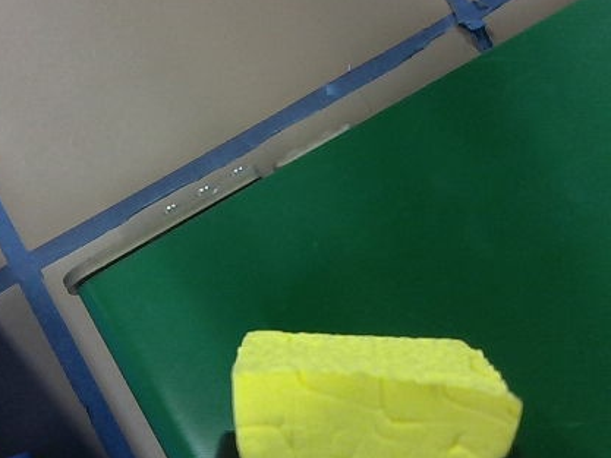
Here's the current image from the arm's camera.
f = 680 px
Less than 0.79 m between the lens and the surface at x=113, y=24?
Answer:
yes
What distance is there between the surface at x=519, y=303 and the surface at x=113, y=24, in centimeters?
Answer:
Just about 23.1 cm.
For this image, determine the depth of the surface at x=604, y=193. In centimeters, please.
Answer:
Roughly 24.2 cm.
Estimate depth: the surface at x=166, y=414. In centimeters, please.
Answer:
Depth: 23.3 cm.
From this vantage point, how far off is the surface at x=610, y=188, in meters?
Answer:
Around 0.243 m.
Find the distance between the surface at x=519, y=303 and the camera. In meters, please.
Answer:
Somewhere near 0.236 m.
